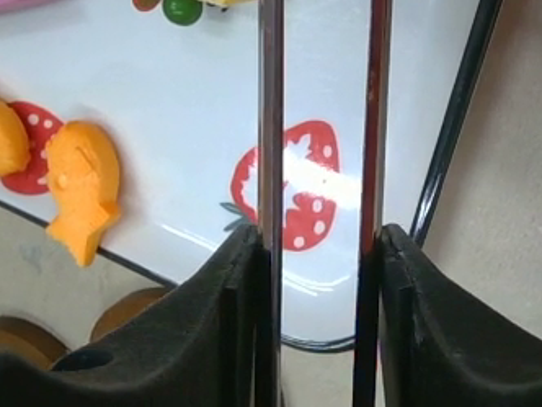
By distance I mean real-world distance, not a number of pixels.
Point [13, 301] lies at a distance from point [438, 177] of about 27.0cm.
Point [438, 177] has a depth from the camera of 21.2cm.
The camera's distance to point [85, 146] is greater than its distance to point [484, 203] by 5.5cm.
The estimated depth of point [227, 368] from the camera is 8.4cm.
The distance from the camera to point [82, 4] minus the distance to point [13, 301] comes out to -10.5cm.
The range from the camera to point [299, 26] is 23.1cm.
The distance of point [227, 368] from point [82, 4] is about 23.0cm.
